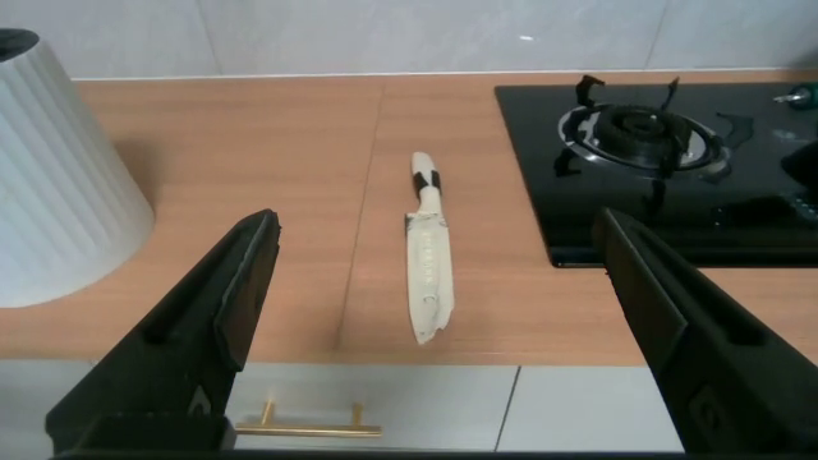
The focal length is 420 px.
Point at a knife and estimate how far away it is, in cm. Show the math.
Position in the image: (430, 279)
Edges: (408, 248), (448, 247)
Size in the image = sqrt((448 - 408)^2 + (248 - 247)^2) = 40 px
True size: about 3.9 cm
Depth = focal length * true size / size in the image = 420 * 3.9 / 40 = 41.0 cm
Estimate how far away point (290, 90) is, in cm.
70.3
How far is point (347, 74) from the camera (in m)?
0.82
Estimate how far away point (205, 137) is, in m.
0.59
